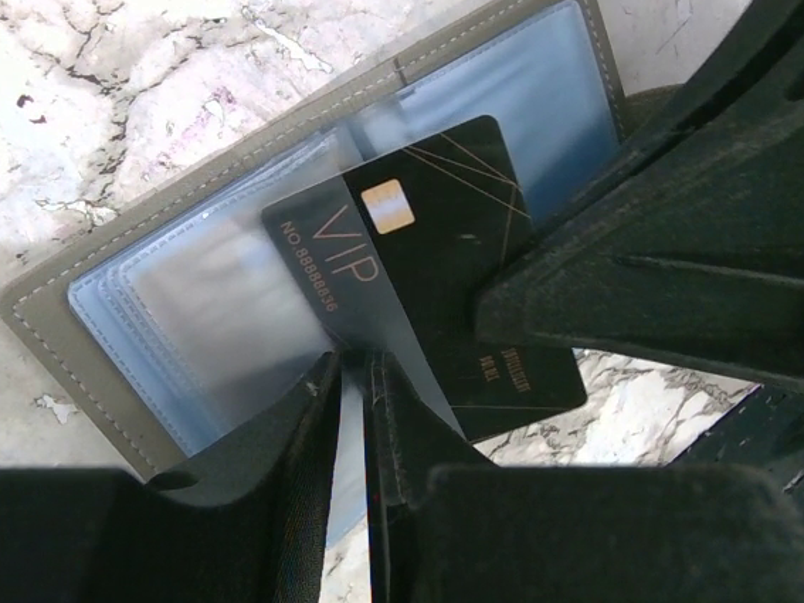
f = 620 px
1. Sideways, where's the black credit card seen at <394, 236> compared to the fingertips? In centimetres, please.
right: 1.0
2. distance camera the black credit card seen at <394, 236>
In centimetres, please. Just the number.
14.3
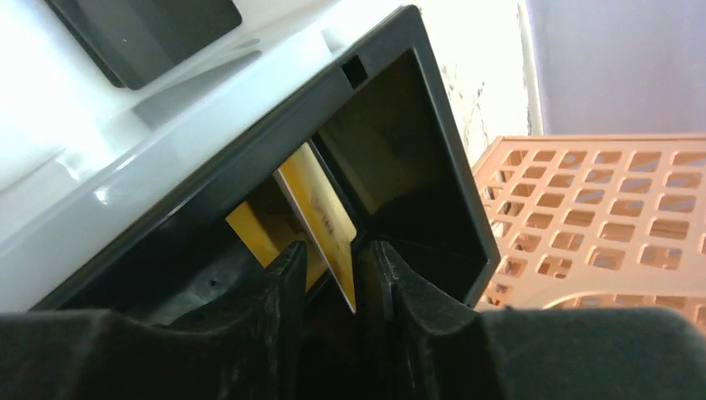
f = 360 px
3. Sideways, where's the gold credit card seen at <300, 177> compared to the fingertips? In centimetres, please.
left: 1.9
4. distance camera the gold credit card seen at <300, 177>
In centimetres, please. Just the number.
17.4
